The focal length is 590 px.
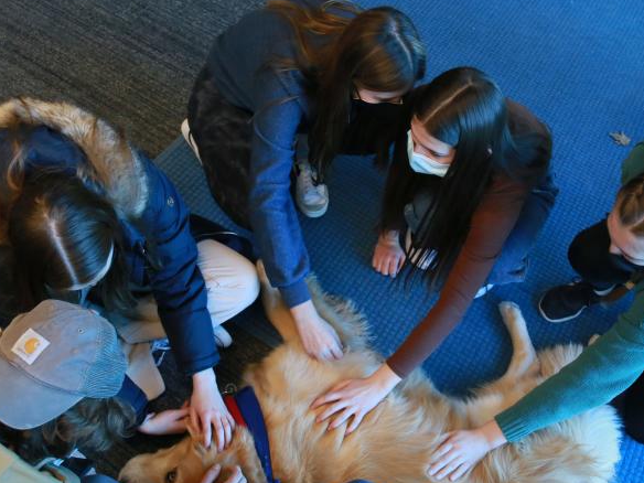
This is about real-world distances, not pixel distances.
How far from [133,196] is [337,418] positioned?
75 centimetres

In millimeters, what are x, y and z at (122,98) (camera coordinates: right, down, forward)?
(-757, -542, 2225)

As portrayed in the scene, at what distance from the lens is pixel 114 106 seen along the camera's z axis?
2.20 meters

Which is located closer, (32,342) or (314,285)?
(32,342)

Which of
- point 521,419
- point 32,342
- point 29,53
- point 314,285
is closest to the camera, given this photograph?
point 32,342

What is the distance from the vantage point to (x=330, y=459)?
149 centimetres

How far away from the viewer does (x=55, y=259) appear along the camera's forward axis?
1.04 metres

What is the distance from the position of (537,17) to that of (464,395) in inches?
66.4

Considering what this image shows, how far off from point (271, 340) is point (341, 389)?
368mm

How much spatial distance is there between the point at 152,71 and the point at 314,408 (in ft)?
4.90

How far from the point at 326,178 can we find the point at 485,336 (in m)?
0.73

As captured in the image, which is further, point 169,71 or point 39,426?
point 169,71

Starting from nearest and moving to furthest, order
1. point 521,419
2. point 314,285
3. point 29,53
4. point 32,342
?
1. point 32,342
2. point 521,419
3. point 314,285
4. point 29,53

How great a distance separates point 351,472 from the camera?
1.49 meters

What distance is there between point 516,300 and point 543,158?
2.00 feet

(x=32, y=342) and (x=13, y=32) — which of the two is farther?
(x=13, y=32)

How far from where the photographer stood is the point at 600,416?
156cm

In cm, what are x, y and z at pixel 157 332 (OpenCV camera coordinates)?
(-47, 26, 166)

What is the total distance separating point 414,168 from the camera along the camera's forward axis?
1.44 m

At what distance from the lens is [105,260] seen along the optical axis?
112 cm

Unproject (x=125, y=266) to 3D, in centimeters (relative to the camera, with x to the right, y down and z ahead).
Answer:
(-44, 6, 131)

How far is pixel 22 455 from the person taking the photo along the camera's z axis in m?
0.99

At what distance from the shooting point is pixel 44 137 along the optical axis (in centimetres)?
113
